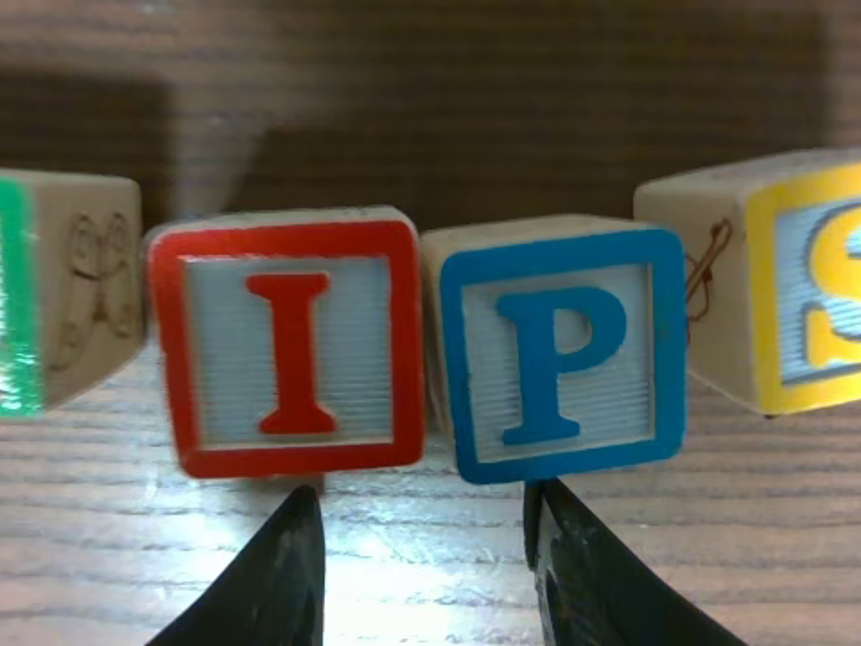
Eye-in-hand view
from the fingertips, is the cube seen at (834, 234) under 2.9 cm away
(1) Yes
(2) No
(2)
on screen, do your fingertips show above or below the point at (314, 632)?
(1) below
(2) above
(2)
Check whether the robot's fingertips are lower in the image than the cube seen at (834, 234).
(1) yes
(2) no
(1)
